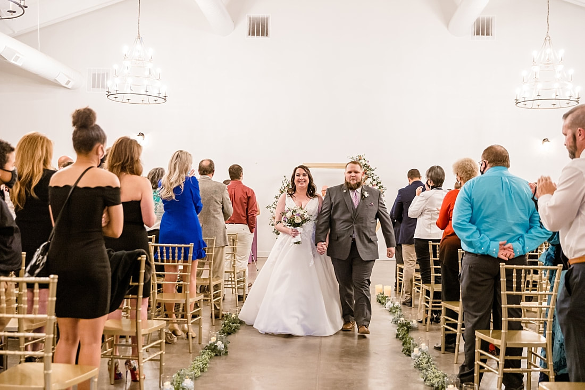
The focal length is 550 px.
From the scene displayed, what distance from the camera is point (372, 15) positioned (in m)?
13.0

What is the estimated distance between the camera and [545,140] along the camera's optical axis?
12727mm

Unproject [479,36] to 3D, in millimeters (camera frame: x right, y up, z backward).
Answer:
(4426, 3740, -12953)

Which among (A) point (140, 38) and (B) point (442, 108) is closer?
(A) point (140, 38)

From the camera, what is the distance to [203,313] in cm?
673

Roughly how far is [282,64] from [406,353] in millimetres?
9372

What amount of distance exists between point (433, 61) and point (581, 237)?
10.9 m

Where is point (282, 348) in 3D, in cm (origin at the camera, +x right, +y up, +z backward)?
(-10, -145, -518)

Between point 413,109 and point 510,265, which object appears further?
point 413,109

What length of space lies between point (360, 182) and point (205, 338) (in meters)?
2.29

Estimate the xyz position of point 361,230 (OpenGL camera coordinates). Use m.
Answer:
(0.72, -0.37, -5.72)

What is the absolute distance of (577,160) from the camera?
2715 mm

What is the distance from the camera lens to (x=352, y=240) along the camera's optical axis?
226 inches

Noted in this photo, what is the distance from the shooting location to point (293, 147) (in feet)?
42.9

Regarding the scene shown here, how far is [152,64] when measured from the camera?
1325 cm

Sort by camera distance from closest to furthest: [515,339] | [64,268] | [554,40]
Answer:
[64,268], [515,339], [554,40]

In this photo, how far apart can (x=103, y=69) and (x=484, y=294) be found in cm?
1178

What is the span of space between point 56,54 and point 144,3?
2.49m

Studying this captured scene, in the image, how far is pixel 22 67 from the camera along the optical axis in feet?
37.0

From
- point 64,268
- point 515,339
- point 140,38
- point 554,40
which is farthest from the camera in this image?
point 554,40

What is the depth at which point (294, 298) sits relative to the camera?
570 cm

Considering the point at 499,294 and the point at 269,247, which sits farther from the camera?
the point at 269,247

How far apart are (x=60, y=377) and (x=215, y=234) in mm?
3994
